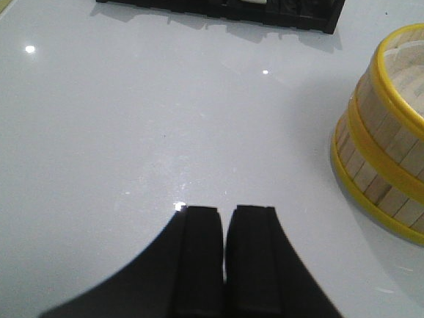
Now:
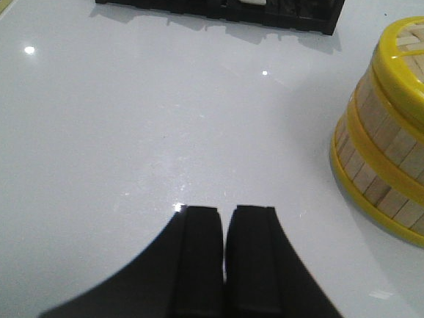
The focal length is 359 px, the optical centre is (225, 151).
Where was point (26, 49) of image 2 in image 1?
[27, 48]
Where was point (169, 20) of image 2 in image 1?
[169, 19]
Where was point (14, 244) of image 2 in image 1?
[14, 243]
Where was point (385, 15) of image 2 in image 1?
[386, 14]
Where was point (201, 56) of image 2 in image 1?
[201, 55]
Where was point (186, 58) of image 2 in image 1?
[186, 57]
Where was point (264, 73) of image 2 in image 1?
[265, 72]
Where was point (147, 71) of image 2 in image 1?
[148, 70]
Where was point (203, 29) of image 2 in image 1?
[204, 27]
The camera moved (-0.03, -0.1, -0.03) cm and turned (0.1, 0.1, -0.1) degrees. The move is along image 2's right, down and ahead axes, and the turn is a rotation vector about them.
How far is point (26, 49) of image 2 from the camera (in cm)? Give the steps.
Match in image 1: (27, 48)
Lens distortion: small
With the camera's turn undone = (27, 48) rotated by (-0.1, -0.1, 0.1) degrees = (26, 48)
Disparity in y = 48 - 49 = -1 px, too small to triangulate
Depth ≈ 50.0 cm
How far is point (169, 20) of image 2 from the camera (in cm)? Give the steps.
Match in image 1: (169, 19)
Lens distortion: small
With the camera's turn undone = (169, 19) rotated by (-0.1, -0.1, 0.1) degrees = (169, 20)
Disparity in x = 169 - 169 = 0 px, too small to triangulate
Depth ≈ 58.9 cm
